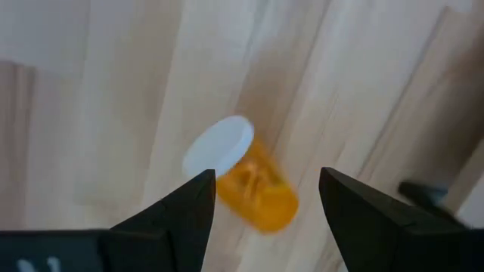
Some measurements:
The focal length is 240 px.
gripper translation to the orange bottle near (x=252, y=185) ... left 6 millimetres, down 18 millimetres and forward 24 millimetres
